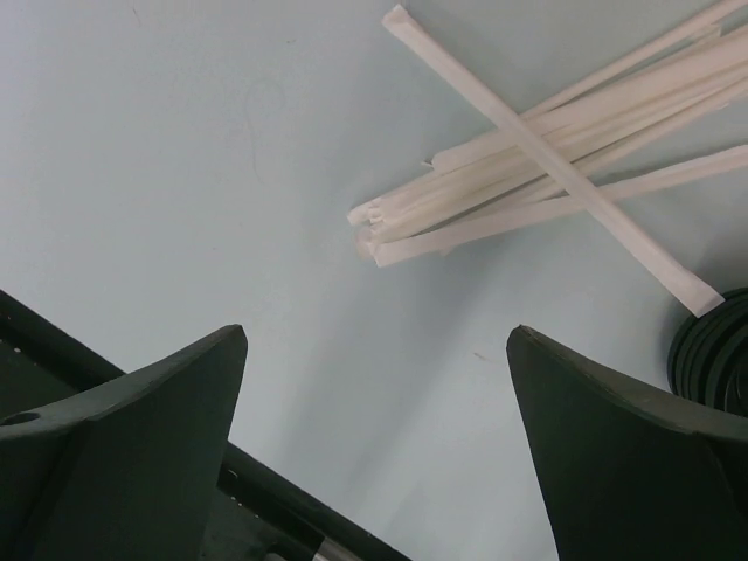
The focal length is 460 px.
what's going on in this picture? a dark two-fingered gripper is over a pale table with a bundle of thin whitish sticks or straws, one lying across the others, and a round black ridged object at the right edge.
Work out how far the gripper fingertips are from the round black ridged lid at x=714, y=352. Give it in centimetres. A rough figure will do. 18
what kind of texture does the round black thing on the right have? curved ridges, like concentric rings
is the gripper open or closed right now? the gripper is open, with a wide gap between its two fingers.
